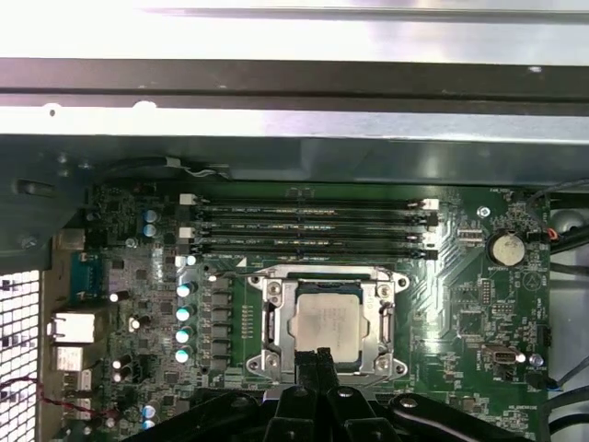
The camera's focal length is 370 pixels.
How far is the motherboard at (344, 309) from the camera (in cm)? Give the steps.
Actual span ≈ 29.6 cm
Endpoints: (72, 310), (547, 309)
Span in the image = sqrt((547 - 72)^2 + (310 - 309)^2) = 475 px
Depth = focal length * actual span / span in the image = 370 * 29.6 / 475 = 23.1 cm
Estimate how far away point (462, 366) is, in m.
0.234
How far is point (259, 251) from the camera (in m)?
0.235
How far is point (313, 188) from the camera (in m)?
0.235
